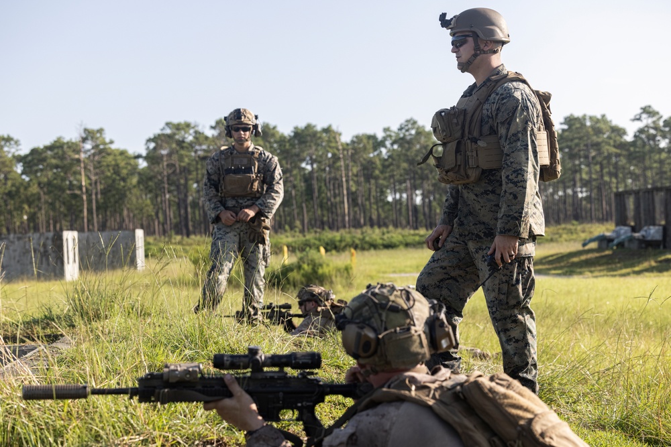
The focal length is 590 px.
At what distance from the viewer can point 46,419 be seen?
114 inches

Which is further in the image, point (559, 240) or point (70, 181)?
point (70, 181)

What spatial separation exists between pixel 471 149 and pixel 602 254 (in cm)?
1881

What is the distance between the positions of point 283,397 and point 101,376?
4.65 ft

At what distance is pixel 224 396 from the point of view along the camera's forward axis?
235cm

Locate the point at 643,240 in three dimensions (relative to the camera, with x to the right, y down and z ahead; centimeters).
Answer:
(1080, 61, 2072)

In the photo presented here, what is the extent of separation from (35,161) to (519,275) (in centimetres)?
7156

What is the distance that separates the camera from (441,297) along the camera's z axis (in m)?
4.02

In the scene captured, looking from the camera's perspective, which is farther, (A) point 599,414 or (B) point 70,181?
(B) point 70,181

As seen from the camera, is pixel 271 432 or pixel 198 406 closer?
pixel 271 432

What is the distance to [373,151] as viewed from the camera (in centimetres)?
7619

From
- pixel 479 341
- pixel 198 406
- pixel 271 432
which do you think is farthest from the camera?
pixel 479 341

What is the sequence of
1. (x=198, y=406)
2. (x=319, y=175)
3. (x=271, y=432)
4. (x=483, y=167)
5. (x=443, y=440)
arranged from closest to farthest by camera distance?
(x=443, y=440) < (x=271, y=432) < (x=198, y=406) < (x=483, y=167) < (x=319, y=175)

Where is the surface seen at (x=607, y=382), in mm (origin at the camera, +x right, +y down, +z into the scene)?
(2135, 1253, 4633)

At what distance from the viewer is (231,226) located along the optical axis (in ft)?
21.7

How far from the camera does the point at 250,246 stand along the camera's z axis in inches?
264

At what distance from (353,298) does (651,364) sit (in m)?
3.85

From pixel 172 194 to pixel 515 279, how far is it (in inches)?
2938

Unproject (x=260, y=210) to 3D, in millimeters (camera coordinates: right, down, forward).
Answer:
(-847, -144, 6684)

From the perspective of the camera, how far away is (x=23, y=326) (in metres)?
5.10

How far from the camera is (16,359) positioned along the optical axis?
11.0 feet

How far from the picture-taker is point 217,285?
231 inches

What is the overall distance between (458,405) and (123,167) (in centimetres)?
6973
